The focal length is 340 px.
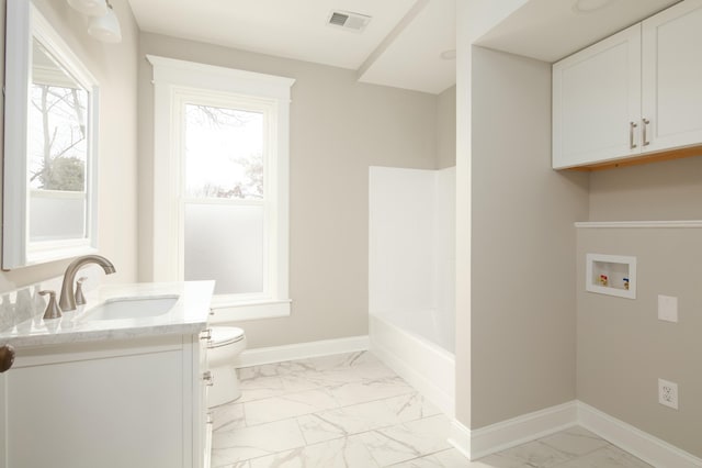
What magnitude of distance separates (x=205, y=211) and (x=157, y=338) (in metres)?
1.91

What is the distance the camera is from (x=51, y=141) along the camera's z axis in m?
1.33

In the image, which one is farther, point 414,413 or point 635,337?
point 414,413

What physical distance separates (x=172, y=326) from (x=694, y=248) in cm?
230

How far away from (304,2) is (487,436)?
9.50ft

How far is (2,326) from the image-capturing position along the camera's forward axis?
1.00 metres

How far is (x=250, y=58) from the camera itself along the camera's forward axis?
293cm

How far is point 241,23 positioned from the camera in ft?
8.34

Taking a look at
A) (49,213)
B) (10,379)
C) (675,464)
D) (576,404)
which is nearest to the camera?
(10,379)

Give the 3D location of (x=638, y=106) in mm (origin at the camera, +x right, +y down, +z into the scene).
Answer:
(1403, -623, 1660)

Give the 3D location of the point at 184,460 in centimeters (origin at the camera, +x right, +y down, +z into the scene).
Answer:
(-56, 77, 116)

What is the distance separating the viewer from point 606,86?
1.80m

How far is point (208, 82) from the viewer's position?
9.09 feet

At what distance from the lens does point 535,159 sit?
2.01 metres

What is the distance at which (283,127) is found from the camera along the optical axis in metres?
3.00

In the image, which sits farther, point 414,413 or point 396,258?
point 396,258

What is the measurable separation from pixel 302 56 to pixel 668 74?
2531 millimetres

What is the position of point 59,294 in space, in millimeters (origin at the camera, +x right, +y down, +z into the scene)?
(-1175, 246, 1375)

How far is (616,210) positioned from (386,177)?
187cm

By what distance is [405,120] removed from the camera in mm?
3430

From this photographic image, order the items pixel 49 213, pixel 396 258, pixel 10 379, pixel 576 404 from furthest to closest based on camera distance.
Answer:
1. pixel 396 258
2. pixel 576 404
3. pixel 49 213
4. pixel 10 379

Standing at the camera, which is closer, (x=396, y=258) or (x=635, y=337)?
(x=635, y=337)

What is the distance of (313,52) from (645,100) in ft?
7.77
